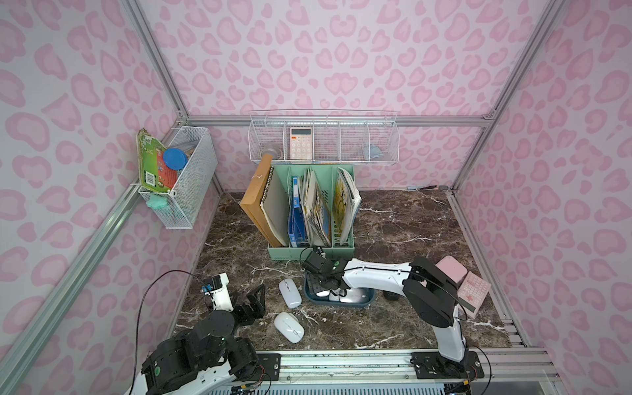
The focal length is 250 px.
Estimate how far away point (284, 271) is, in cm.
95.8
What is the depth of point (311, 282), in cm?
82.0
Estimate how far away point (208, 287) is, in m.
0.565
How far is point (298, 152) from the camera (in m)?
0.963
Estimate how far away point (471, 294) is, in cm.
87.3
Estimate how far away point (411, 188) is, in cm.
124.7
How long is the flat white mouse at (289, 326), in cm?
12.5
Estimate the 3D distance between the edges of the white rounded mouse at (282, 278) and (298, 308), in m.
0.121
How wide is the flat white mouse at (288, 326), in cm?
7.6
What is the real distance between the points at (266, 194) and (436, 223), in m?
0.749
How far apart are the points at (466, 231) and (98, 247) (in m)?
1.269
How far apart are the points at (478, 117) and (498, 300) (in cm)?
69.9
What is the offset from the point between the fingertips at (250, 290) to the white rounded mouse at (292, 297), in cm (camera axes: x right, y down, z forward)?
9.1, 8.7, 18.8
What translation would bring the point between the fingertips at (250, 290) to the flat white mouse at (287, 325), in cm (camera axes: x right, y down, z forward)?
8.7, 14.9, 10.8
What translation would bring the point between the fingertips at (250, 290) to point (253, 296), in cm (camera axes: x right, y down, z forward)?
3.6, -1.6, -9.6
